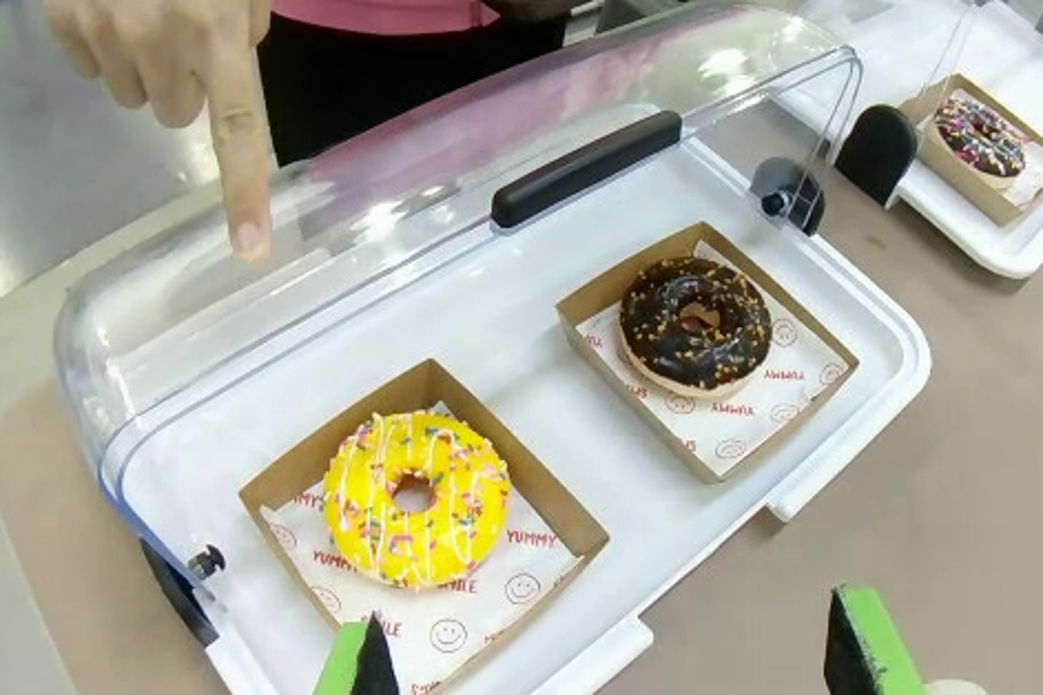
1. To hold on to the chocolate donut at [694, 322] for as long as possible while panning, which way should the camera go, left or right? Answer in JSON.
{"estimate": "right"}
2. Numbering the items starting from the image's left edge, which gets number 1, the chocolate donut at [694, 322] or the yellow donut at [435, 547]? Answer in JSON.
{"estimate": "the yellow donut"}
